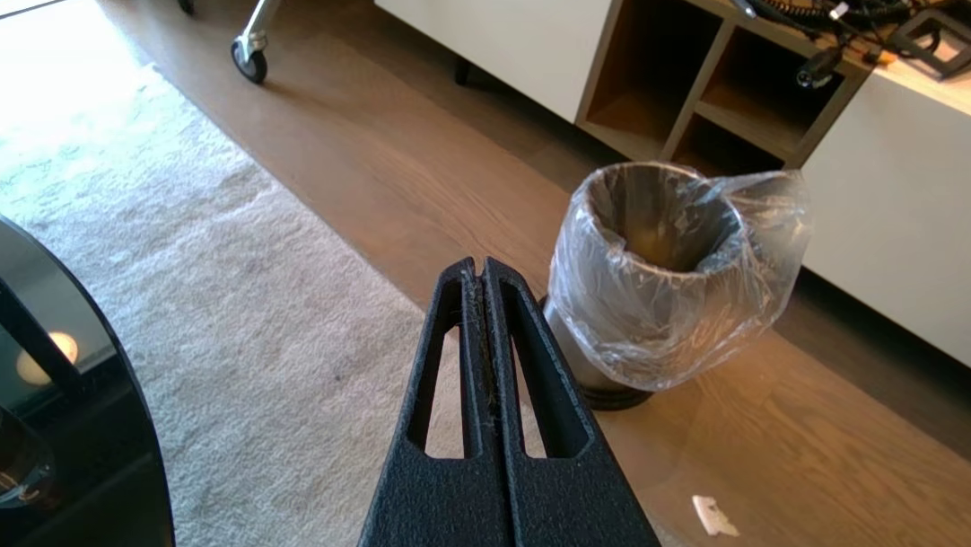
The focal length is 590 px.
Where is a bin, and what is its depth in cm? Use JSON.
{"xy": [674, 274], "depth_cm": 64.4}
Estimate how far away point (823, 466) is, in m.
0.85
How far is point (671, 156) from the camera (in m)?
1.00
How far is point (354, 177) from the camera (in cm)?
117.4
